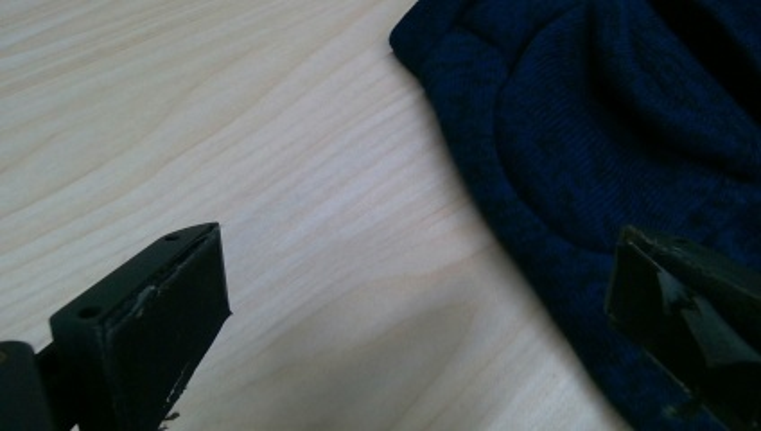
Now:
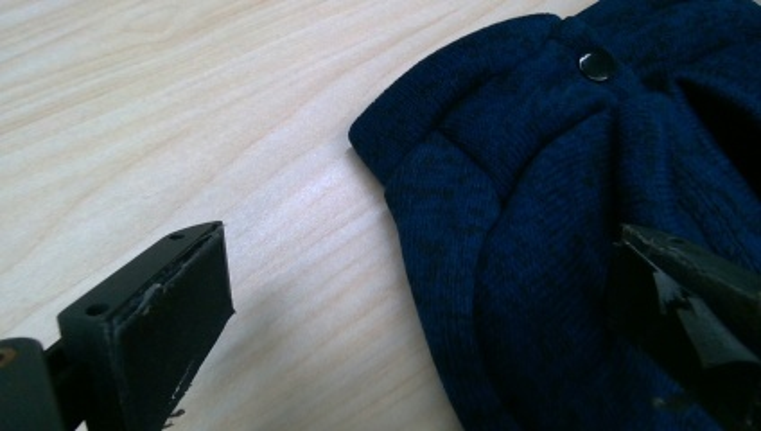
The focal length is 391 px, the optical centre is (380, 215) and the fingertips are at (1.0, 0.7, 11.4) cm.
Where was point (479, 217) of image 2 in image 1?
[493, 74]
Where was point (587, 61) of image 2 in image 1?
out of view
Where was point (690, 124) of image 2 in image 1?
[646, 10]
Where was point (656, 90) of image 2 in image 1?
out of view
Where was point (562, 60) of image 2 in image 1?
out of view
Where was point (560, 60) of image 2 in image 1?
out of view
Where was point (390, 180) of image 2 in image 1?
[424, 63]
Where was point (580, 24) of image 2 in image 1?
out of view
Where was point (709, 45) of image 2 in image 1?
out of view
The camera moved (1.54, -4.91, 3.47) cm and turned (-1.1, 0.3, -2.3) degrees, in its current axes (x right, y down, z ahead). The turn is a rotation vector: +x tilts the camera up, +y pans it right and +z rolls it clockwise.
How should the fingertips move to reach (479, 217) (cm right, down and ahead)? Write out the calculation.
Same point in image 1: (493, 74)
Lens distortion: small
Corrected for the turn = (493, 74) rotated by (1.1, -0.3, 2.3) degrees = (497, 70)
Parallax in y = 70 - 217 = -147 px
Pixels from centre = 70 - 215 = -145 px
Depth = (focal length * move down - pixels from centre * move ahead) / parallax = (391 * (-4.91) - (-145) * 3.47) / (-147) = (-1919.81 - (-503.15)) / (-147) = -1416.66 / (-147) = 9.6 cm
Right of the camera = (x - centre x) * depth / focal length = (479 - 380) * 9.6 / 391 = 2.4 cm
Down from the camera = (y - centre y) * depth / focal length = (217 - 215) * 9.6 / 391 = 0.0 cm
Offset = (right, down, depth) - fingertips = (2.4, 0.0, 9.6) - (1.0, 0.7, 11.4) = (1.4, -0.7, -1.8) cm
Would the fingertips close on that exact spot? maybe
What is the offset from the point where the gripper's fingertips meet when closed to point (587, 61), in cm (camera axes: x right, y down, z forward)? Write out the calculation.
Same point in image 1: out of view, so can't triangulate
Estimated depth ~ 11.9 cm
Right of the camera = (x - centre x) * depth / focal length = (587 - 380) * 11.9 / 391 = 6.3 cm
Down from the camera = (y - centre y) * depth / focal length = (61 - 215) * 11.9 / 391 = -4.7 cm
Offset = (right, down, depth) - fingertips = (6.3, -4.7, 11.9) - (1.0, 0.7, 11.4) = (5.3, -5.4, 0.5) cm
Would the fingertips close on that exact spot? no
